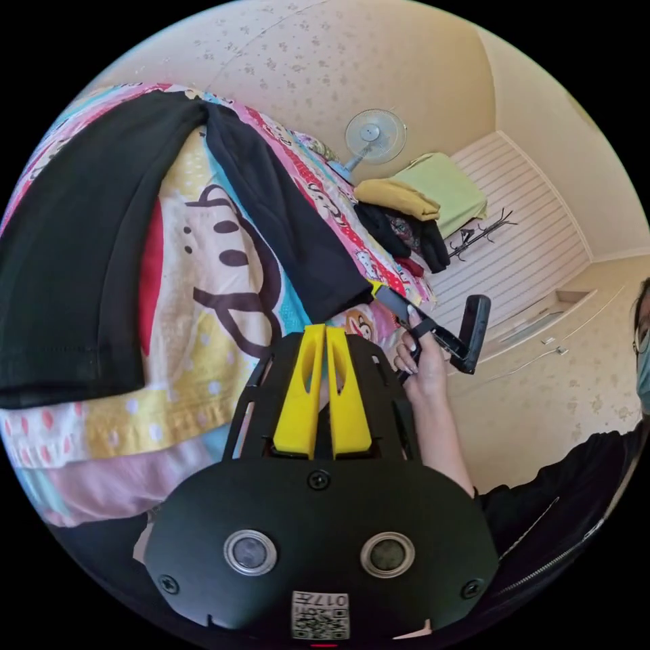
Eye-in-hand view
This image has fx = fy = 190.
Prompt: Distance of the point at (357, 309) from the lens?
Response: 32.7 centimeters

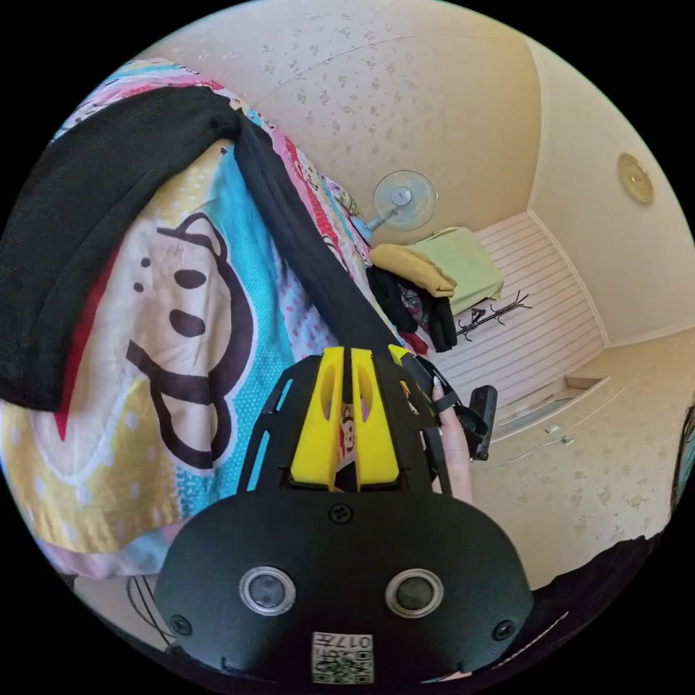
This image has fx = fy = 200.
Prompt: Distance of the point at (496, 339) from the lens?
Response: 228.2 centimeters

